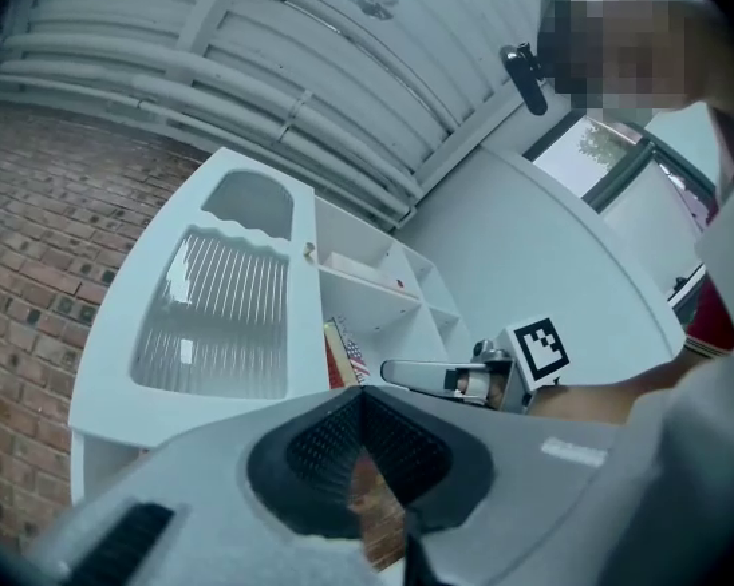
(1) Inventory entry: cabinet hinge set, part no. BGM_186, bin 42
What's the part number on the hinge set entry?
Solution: The part number is BGM_186.
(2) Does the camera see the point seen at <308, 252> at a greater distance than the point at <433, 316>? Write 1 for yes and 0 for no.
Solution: 0
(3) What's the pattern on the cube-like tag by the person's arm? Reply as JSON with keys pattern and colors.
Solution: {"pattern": "square blocky fiducial marker", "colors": ["black", "white"]}
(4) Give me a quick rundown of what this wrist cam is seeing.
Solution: A white cabinet with a ribbed-glass door and open shelves stands near a brick-patterned surface and a pale wall. A gripper fills the bottom of the frame, and another handheld gripper-like device with a black-and-white marker is near the shelves. A person is at the right edge with their face pixelated.
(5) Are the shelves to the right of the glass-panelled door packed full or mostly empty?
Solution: They're mostly empty, with just a few items on them.
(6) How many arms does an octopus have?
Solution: Eight
